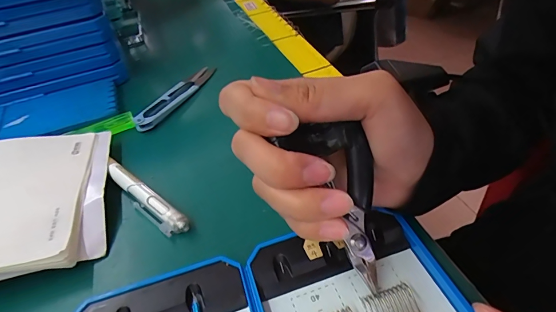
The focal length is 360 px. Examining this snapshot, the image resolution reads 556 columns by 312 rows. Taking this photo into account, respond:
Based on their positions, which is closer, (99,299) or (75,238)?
(99,299)

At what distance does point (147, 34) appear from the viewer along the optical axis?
50.8cm

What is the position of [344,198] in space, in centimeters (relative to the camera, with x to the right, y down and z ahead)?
(2.8, 1.8, 15.2)

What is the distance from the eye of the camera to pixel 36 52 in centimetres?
34.1

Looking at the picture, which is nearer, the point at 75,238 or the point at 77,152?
the point at 75,238

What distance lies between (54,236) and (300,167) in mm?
155

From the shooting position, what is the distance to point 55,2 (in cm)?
33.0

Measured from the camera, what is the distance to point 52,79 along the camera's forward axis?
1.181 feet

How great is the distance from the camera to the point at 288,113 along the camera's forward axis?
153mm

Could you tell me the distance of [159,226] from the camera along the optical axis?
223 millimetres

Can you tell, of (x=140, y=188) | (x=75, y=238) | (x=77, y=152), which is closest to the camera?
(x=75, y=238)

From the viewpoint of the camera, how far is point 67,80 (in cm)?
36.6

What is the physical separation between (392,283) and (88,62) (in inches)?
13.77

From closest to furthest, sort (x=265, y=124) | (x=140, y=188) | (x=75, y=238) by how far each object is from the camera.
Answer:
(x=265, y=124) → (x=75, y=238) → (x=140, y=188)

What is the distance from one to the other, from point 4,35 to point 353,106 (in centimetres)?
34.3

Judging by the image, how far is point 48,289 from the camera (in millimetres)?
218

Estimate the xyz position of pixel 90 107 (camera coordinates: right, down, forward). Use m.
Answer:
(-0.201, -0.052, 0.382)

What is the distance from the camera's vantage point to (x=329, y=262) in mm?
184

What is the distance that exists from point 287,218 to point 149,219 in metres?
0.110

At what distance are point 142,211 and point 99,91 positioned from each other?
0.680ft

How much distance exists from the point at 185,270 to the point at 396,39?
1.200m

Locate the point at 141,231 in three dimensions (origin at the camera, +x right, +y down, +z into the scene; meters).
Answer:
(-0.087, 0.048, 0.226)

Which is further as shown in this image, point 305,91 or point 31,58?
point 31,58
